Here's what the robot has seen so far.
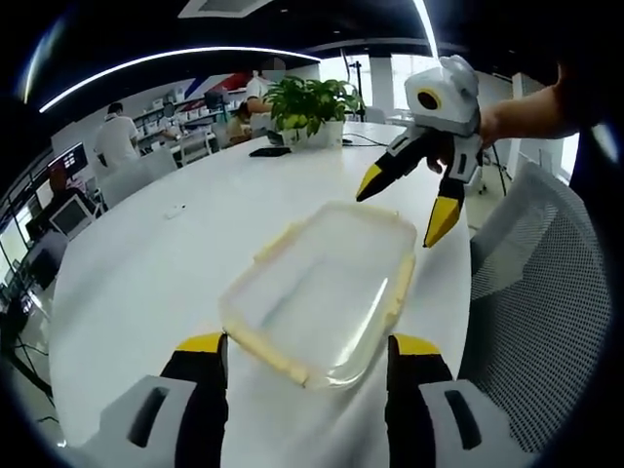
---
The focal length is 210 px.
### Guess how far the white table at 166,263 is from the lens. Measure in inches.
10.9 in.

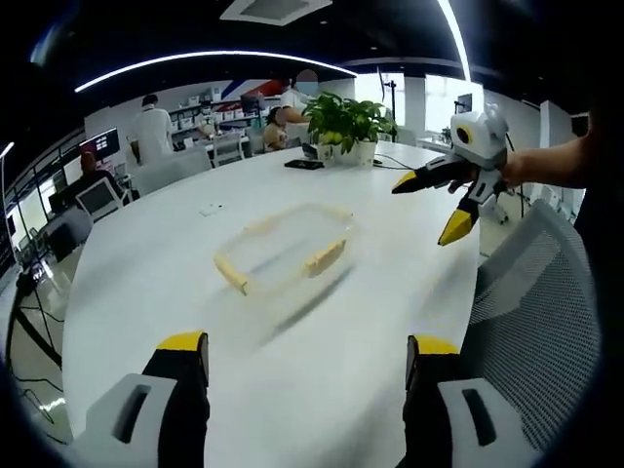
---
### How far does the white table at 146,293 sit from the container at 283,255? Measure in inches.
9.8 in.

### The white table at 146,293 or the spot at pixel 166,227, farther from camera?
The spot at pixel 166,227.

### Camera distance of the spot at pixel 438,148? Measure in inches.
97.8 in.

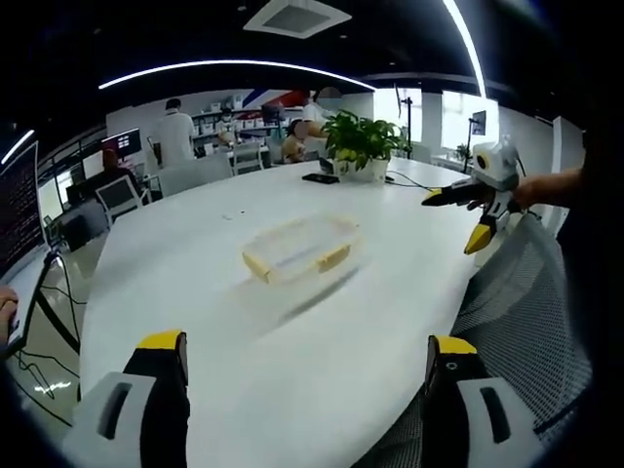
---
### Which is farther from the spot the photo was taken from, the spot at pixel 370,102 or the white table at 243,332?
The spot at pixel 370,102.

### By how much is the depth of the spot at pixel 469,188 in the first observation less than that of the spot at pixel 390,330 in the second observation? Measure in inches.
2.6 in.

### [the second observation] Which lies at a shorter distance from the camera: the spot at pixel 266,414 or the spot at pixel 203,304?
The spot at pixel 266,414.

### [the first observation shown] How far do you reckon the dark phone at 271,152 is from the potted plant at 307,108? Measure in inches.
9.0 in.

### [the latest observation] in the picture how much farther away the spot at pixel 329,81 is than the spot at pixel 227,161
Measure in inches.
162.8 in.

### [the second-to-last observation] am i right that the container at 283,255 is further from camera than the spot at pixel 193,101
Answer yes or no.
No.

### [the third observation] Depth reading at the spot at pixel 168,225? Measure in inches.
21.8 in.

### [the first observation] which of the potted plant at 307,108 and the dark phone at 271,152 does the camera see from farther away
The dark phone.

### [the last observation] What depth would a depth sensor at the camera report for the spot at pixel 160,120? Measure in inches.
66.8 in.

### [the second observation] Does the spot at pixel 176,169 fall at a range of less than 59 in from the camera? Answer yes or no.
Yes.

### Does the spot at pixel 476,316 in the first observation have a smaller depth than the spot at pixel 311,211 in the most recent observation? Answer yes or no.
Yes.

